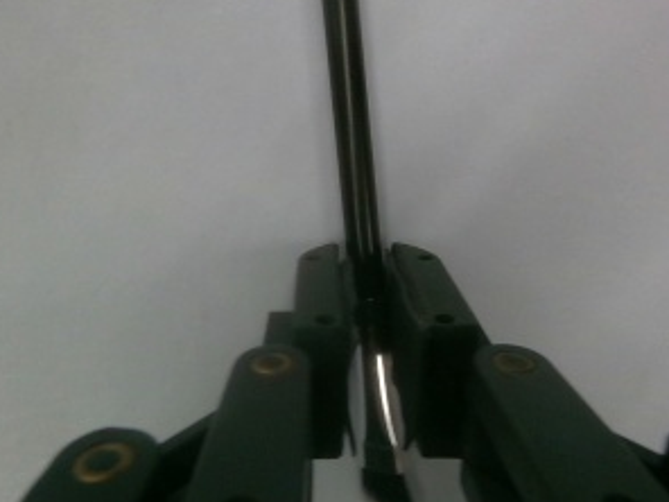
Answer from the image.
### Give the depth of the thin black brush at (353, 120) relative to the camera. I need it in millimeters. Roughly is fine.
101 millimeters

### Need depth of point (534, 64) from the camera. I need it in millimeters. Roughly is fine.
107 millimeters

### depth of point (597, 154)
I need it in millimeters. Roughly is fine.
110 millimeters

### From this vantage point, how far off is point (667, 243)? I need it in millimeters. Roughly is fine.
114 millimeters

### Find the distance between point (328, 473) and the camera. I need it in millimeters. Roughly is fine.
96 millimeters

